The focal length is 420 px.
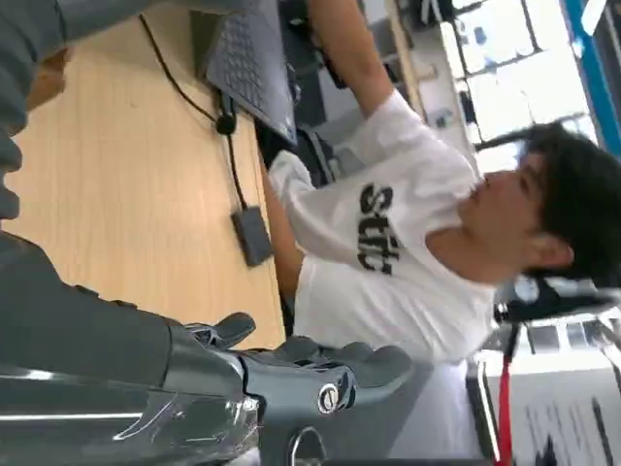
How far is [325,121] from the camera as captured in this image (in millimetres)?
3042

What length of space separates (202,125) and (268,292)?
0.22 metres

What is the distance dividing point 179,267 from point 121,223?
0.07m

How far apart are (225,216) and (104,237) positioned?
0.17 metres

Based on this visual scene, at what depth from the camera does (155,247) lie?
382 millimetres

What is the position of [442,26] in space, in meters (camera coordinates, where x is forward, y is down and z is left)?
(2.683, -1.313, -0.841)

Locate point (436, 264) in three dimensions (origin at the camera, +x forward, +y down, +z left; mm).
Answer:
(697, 52, -207)

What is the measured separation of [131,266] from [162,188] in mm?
90

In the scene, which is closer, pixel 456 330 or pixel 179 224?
pixel 179 224

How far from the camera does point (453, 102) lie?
2739mm

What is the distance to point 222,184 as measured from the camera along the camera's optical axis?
507 mm

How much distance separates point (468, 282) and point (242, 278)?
38.6cm

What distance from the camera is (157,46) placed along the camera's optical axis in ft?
1.46

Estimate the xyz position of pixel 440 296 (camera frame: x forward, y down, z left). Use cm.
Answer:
(69.0, 10.4, -21.1)

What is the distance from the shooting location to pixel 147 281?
36.6 centimetres

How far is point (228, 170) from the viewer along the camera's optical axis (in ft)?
1.74

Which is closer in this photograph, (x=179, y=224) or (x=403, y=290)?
(x=179, y=224)

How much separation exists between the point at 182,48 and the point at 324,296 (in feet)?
1.36

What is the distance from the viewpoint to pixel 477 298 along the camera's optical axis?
0.69 metres

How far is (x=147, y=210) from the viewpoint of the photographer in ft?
1.26
